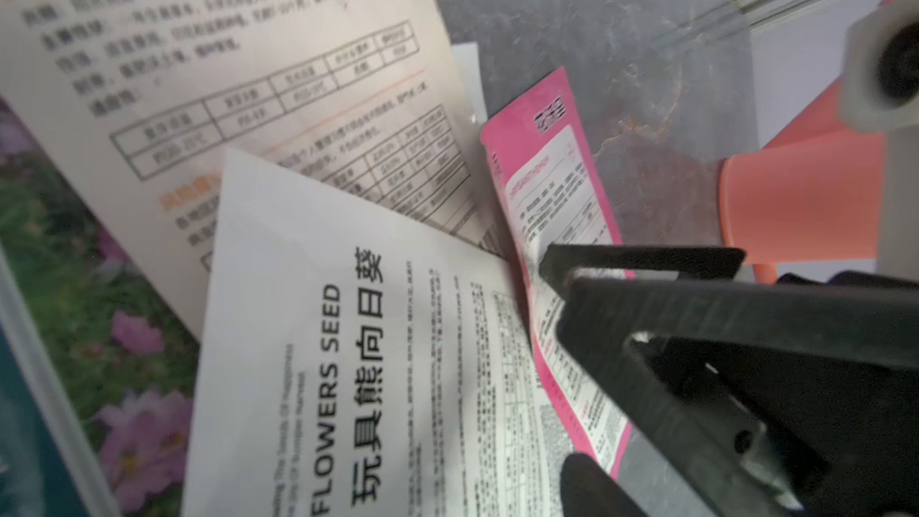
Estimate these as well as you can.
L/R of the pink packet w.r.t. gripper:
right
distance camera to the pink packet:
16.8 centimeters
